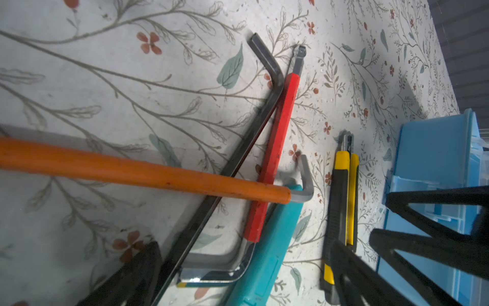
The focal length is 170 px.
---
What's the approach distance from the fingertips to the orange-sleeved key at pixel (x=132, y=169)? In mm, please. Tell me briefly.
About 6 millimeters along the axis.
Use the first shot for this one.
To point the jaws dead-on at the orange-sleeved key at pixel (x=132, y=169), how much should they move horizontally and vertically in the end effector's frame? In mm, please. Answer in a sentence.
Shift 50 millimeters left and 46 millimeters up.
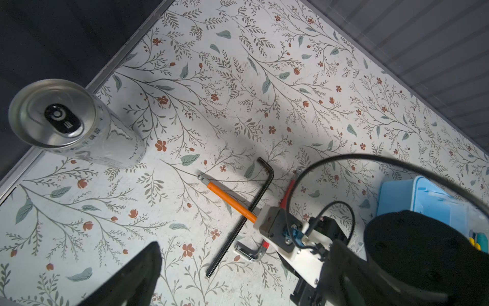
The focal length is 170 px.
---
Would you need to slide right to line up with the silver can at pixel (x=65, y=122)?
No
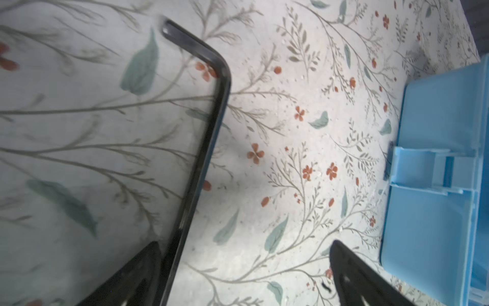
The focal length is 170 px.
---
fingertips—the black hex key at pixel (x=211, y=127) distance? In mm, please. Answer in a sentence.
The gap is 72 millimeters.
